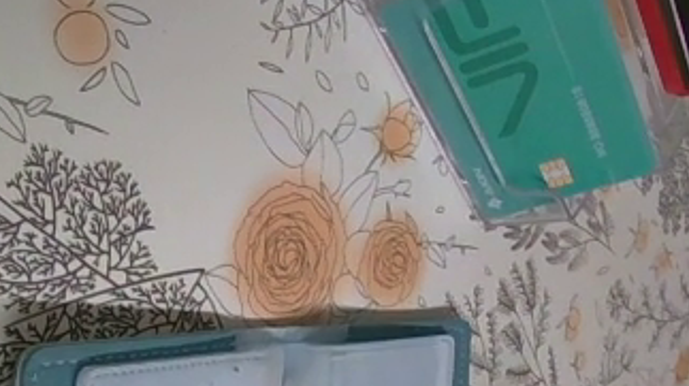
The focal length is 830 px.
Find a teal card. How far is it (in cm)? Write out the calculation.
Location: (515, 65)
Edge pixels: (427, 114), (618, 47)
Apparent size = sqrt((618 - 427)^2 + (114 - 47)^2) = 202 px
True size ≈ 5.7 cm
Distance from the camera = focal length * true size / apparent size = 830 * 5.7 / 202 = 23.4 cm
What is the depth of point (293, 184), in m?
0.22
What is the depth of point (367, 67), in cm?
23.5
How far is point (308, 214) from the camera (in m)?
0.22
